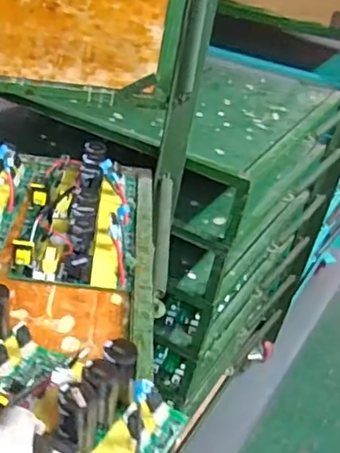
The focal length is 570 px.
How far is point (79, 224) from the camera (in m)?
0.685
